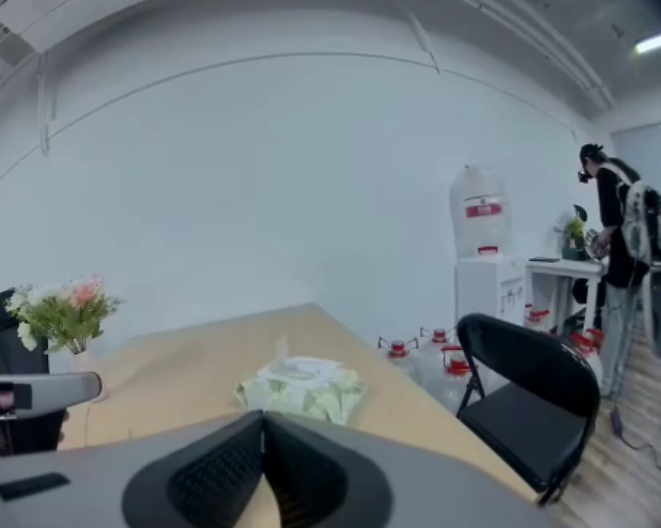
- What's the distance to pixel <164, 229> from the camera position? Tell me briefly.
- The camera is separated from pixel <164, 229> by 85.1 centimetres.
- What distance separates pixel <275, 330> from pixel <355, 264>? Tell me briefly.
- In the real scene, pixel <275, 330> and pixel <355, 264> are separated by 55.7 centimetres, point to point.
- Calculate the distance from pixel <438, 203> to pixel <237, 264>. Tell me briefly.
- Pixel <438, 203> and pixel <237, 264> sit about 111.4 centimetres from each other.
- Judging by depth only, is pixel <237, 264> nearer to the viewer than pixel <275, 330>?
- No.
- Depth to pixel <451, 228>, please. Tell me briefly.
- From the viewpoint of this photo, pixel <451, 228> is 125.7 centimetres away.
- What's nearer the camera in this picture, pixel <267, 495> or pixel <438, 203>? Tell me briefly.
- Between pixel <267, 495> and pixel <438, 203>, the one more in the foreground is pixel <267, 495>.
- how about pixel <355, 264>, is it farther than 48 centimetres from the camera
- Yes.
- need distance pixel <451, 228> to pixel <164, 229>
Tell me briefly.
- Pixel <451, 228> and pixel <164, 229> sit about 150.5 centimetres from each other.
